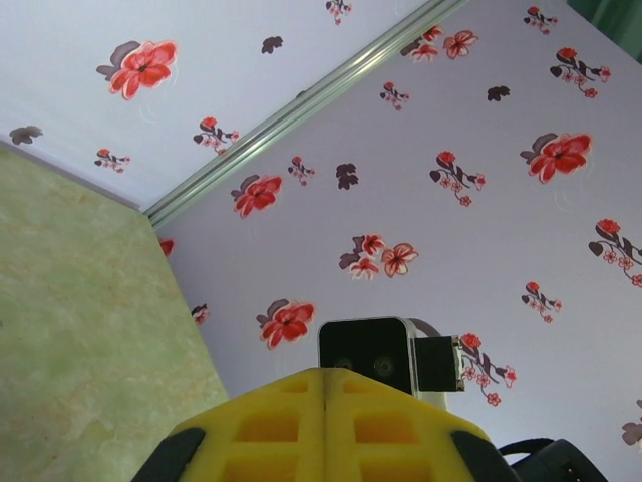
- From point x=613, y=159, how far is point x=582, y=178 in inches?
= 2.4
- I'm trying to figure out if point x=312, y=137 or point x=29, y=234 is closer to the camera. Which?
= point x=29, y=234
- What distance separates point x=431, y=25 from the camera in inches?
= 32.3
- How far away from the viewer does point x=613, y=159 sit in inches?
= 26.6
